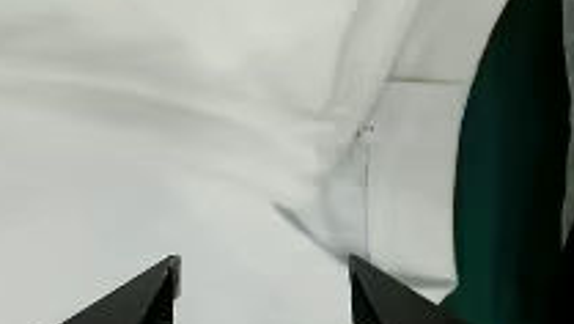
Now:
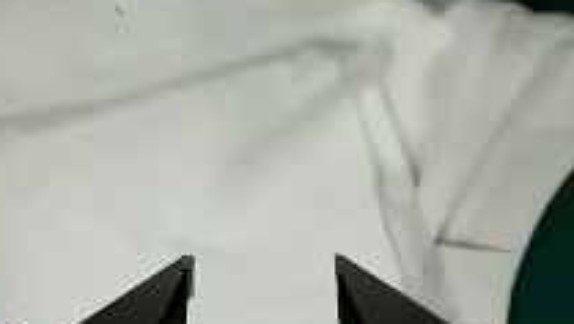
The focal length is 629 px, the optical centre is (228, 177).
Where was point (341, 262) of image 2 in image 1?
on the gripper
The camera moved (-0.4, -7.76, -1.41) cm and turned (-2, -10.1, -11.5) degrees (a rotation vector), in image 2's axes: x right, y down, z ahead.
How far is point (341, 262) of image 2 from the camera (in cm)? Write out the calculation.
Same point in image 1: it moves with the camera, so can't triangulate
Estimated depth ≈ 16.1 cm
